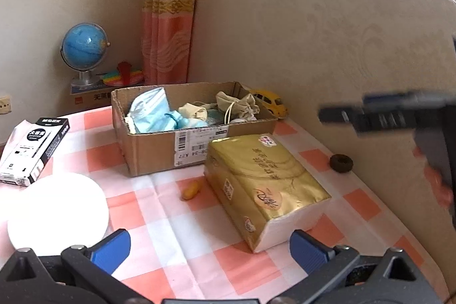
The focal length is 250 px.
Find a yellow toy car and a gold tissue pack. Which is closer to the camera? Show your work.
Yellow toy car: pixel (269, 98), depth ≈ 49.5 cm
Gold tissue pack: pixel (267, 193), depth ≈ 24.3 cm
Comparison: 24.3 < 49.5
Closer: gold tissue pack
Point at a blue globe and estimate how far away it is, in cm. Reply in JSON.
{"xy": [84, 44], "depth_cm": 81.1}
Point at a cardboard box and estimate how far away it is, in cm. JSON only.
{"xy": [23, 164], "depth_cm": 28.1}
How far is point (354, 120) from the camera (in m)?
0.16
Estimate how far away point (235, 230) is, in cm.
27.8
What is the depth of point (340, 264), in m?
0.07
